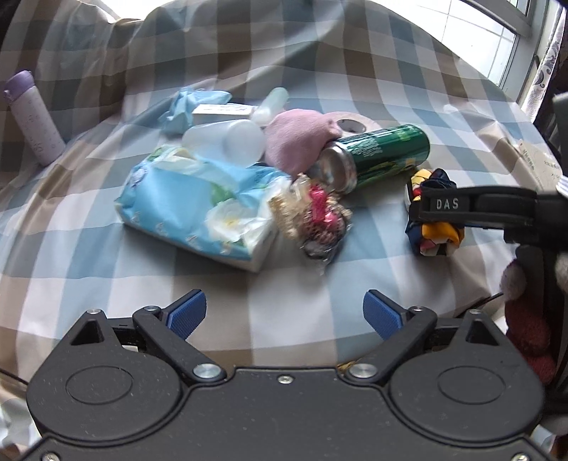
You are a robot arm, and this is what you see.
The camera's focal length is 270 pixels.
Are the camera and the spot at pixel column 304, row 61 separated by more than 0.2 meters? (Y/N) Y.
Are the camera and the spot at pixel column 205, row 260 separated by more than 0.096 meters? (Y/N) Y.
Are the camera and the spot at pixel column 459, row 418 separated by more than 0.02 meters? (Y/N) Y.
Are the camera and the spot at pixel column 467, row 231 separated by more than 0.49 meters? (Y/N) N.
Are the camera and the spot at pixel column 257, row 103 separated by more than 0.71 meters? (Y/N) N.
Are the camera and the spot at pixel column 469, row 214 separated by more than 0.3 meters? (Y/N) N.
